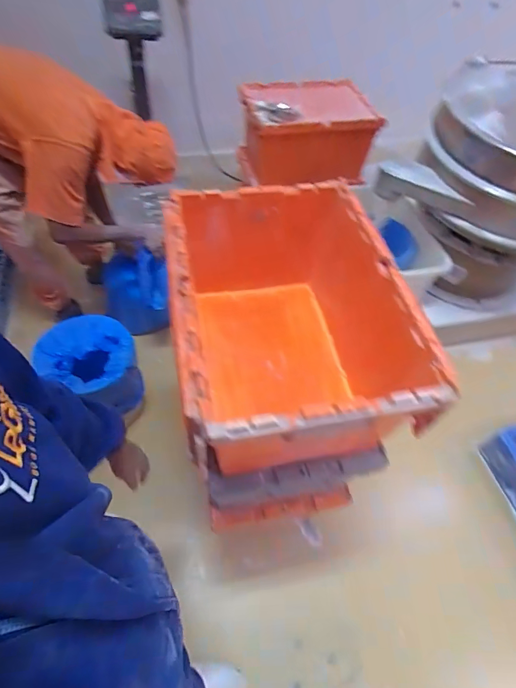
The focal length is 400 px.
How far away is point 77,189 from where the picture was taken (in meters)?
1.18

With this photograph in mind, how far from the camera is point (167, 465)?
5.019ft

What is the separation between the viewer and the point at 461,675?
112.1cm

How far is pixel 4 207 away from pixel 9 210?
0.052ft

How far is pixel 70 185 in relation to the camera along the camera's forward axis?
1138mm

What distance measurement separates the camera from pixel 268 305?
1.10 m

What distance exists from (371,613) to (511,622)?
1.243 ft

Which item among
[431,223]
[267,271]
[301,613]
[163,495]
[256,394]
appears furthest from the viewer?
[431,223]

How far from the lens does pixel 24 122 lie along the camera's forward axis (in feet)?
3.59

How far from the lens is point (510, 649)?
1107 mm

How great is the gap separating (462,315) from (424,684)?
1.38 m

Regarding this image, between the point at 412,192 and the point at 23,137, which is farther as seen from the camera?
the point at 412,192

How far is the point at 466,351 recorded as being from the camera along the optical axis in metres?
2.03

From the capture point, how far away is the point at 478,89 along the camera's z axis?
171.3 centimetres

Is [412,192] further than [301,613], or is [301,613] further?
[412,192]

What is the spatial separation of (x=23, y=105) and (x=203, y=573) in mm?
1514

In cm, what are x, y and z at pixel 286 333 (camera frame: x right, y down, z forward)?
(7.5, -2.9, 106.1)

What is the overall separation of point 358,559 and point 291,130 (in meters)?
1.84

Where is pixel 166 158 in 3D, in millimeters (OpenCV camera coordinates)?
(-288, -583, 1260)

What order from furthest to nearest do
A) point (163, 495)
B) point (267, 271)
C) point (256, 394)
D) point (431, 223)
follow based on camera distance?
1. point (431, 223)
2. point (163, 495)
3. point (267, 271)
4. point (256, 394)

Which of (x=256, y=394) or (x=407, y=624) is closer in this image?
(x=256, y=394)

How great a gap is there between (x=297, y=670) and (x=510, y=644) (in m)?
0.60

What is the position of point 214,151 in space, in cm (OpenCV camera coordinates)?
(-28.6, -127.7, 265.7)
